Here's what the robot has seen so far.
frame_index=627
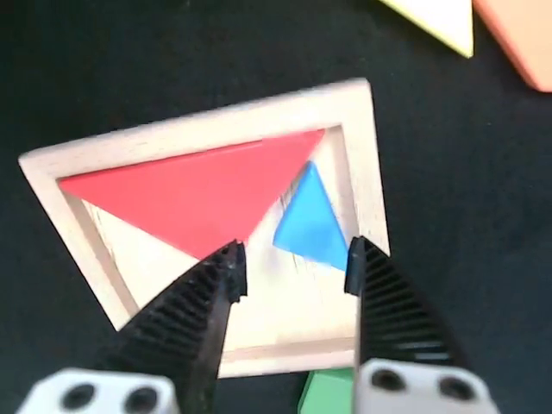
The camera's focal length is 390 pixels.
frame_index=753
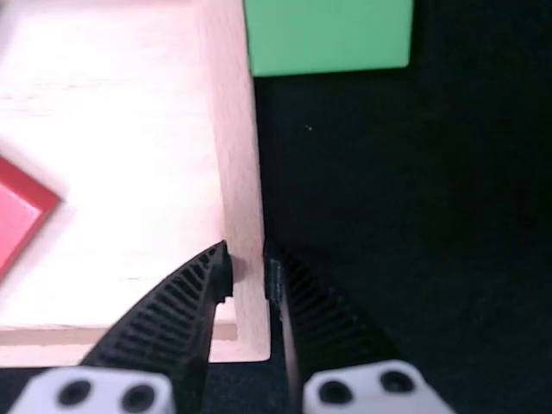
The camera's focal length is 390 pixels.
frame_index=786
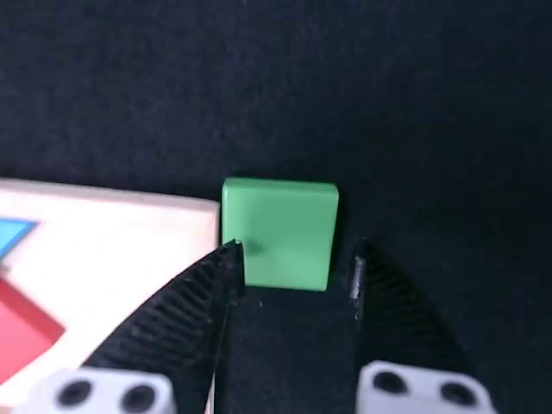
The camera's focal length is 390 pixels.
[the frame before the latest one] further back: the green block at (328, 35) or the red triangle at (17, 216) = red triangle
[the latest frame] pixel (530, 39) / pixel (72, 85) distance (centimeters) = 13.1
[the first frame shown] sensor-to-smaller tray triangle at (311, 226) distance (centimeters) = 13.9
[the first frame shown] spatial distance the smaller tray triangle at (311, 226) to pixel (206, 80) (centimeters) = 6.1
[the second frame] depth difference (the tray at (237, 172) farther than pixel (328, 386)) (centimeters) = 4.1
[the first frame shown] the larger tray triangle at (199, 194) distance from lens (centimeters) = 13.9
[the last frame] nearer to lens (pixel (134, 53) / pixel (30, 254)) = pixel (134, 53)
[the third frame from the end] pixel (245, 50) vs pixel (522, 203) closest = pixel (245, 50)
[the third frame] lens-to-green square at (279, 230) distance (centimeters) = 12.7
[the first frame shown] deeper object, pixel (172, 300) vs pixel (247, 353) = pixel (247, 353)
